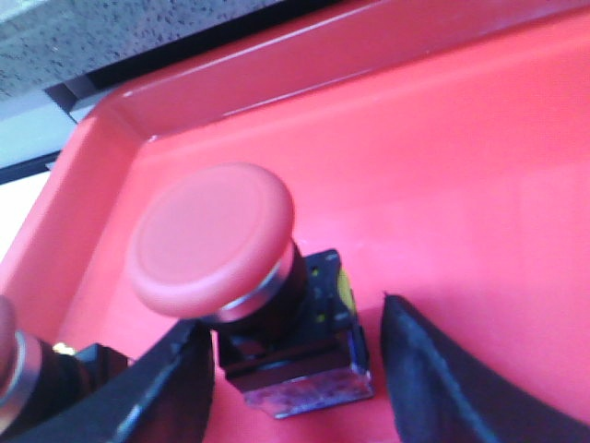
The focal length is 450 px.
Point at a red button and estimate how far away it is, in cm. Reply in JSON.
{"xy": [209, 239], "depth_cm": 9.1}
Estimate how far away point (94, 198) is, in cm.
24.3
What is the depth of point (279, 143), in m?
0.231
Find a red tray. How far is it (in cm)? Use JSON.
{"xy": [439, 168], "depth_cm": 18.2}
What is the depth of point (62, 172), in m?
0.237
